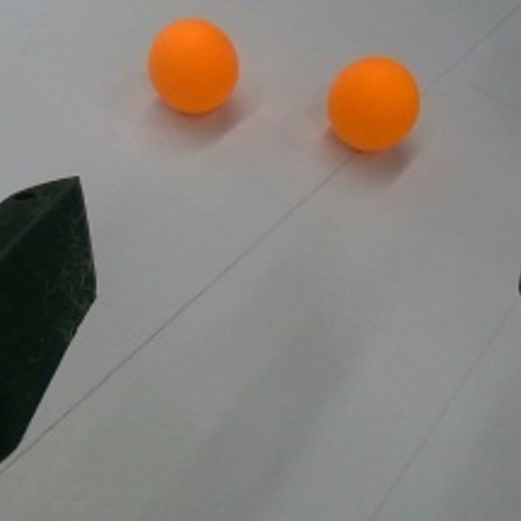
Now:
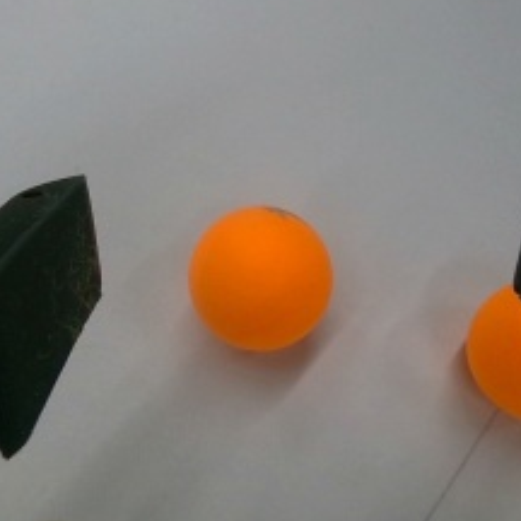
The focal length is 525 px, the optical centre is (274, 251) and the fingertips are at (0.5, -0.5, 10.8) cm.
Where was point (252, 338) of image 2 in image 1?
[186, 104]
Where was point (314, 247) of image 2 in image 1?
[227, 48]
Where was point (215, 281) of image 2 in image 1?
[164, 68]
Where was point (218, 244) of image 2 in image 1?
[165, 45]
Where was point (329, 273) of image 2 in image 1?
[236, 65]
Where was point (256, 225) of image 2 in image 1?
[189, 30]
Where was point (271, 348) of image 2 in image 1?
[199, 110]
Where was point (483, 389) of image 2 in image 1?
[340, 137]
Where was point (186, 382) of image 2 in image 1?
[148, 137]
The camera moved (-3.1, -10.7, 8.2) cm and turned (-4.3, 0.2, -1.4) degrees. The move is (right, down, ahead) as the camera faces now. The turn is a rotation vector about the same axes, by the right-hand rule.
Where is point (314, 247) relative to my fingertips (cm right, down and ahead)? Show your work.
Same point in image 1: (227, 48)
Lens distortion: small
With the camera's turn undone = (227, 48) rotated by (4.3, -0.2, 1.4) degrees = (229, 0)
Shift in y = 0 − 247 = -247 px
Pixels from centre = 0 − 251 = -251 px
Depth = (focal length × move down − pixels from centre × move ahead) ÷ shift = (525 × (-10.7) − (-251) × 8.2) ÷ (-247) = (-5617.5 − (-2058.2)) ÷ (-247) = -3559.3 ÷ (-247) = 14.4 cm
Right of the camera = (x − centre x) × depth ÷ focal length = (314 − 274) × 14.4 ÷ 525 = 1.1 cm
Down from the camera = (y − centre y) × depth ÷ focal length = (247 − 251) × 14.4 ÷ 525 = -0.1 cm
From the fingertips = (right, down, depth) − fingertips = (1.1, -0.1, 14.4) − (0.5, -0.5, 10.8) = (0.6, 0.4, 3.6) cm
Between the fingers? no
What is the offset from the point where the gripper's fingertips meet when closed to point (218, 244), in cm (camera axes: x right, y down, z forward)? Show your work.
Same point in image 1: (165, 45)
Lens distortion: small
With the camera's turn undone = (165, 45) rotated by (4.3, -0.2, 1.4) degrees = (165, -5)
Shift in y = -5 − 244 = -249 px
Pixels from centre = -5 − 251 = -256 px
Depth = (focal length × move down − pixels from centre × move ahead) ÷ shift = (525 × (-10.7) − (-256) × 8.2) ÷ (-249) = (-5617.5 − (-2099.2)) ÷ (-249) = -3518.3 ÷ (-249) = 14.1 cm
Right of the camera = (x − centre x) × depth ÷ focal length = (218 − 274) × 14.1 ÷ 525 = -1.5 cm
Down from the camera = (y − centre y) × depth ÷ focal length = (244 − 251) × 14.1 ÷ 525 = -0.2 cm
From the fingertips = (right, down, depth) − fingertips = (-1.5, -0.2, 14.1) − (0.5, -0.5, 10.8) = (-2.0, 0.3, 3.3) cm
Between the fingers? no
